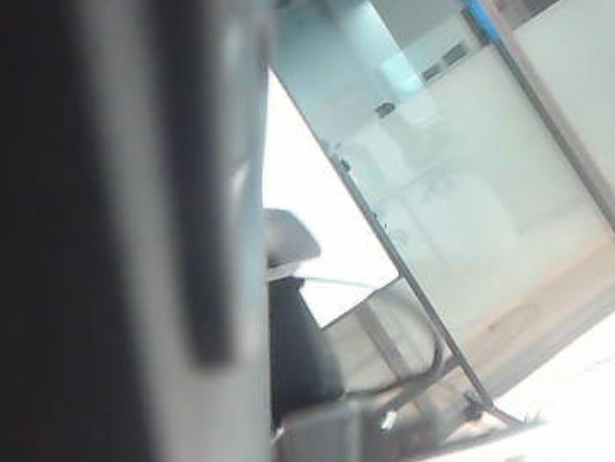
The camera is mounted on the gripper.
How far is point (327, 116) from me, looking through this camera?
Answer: About 339.3 centimetres.
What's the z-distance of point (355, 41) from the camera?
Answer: About 339.4 centimetres.
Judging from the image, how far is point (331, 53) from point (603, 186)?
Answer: About 128.8 centimetres.
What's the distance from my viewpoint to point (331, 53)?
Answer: About 340.6 centimetres.
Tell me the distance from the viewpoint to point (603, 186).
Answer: About 327.5 centimetres.
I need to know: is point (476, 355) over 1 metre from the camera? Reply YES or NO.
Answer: YES.
